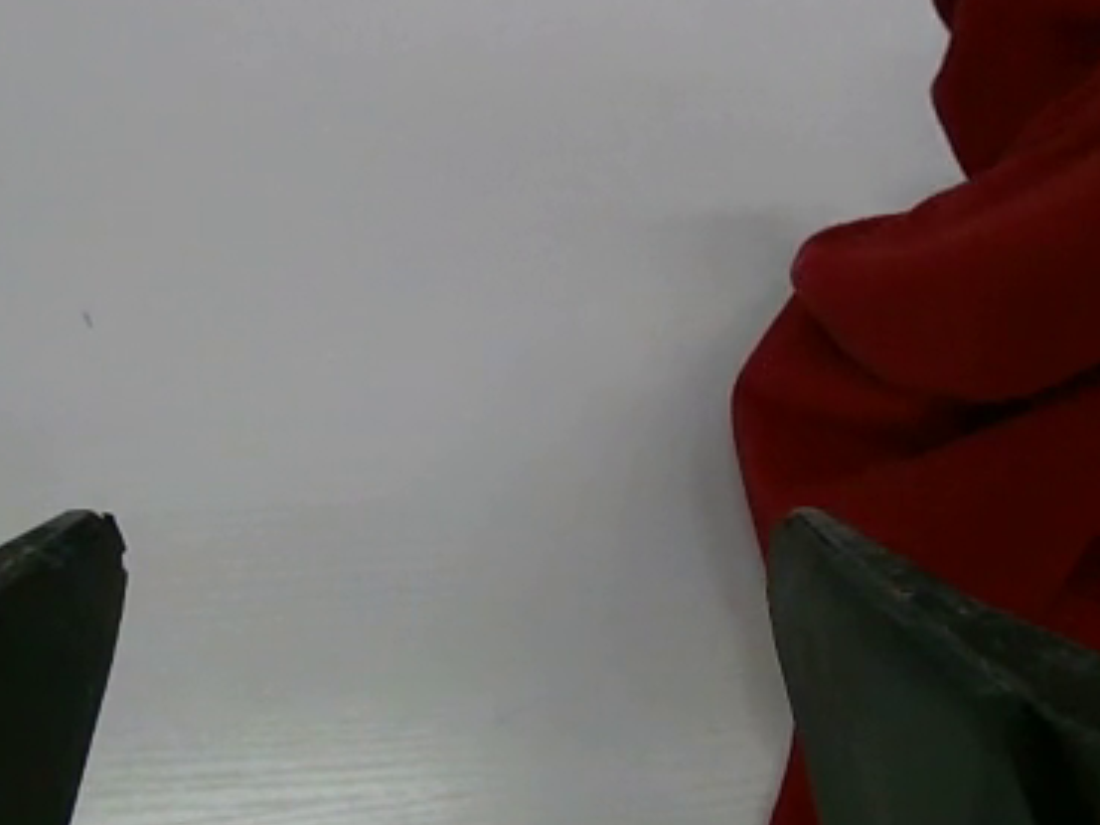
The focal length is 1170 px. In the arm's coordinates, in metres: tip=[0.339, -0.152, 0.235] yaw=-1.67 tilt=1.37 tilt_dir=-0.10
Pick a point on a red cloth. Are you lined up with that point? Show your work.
Red cloth: at (1074, 379)
Going straight down, the gripper lands at: (469, 799)
Error right in the picture ~ 0.158 m
Error up in the picture ~ 0.090 m
Picture right, in the arm's axes = (cos(yaw), sin(yaw)) = (cos(-1.67), sin(-1.67)) = (-0.099, -0.995)
Picture up, in the arm's axes = (-sin(yaw), cos(yaw)) = (0.995, -0.099)
Move = error right * picture right + error up * picture up = 0.158 * (-0.099, -0.995) + 0.090 * (0.995, -0.099) = (0.074, -0.166) m
New position = tip + move = (0.339, -0.152) + (0.074, -0.166) = (0.413, -0.318) m
Distance to move = sqrt(0.074**2 + (-0.166)**2) = 0.182 m
Lined up (within 0.02 m)? 0.182 >= 0.02, so no
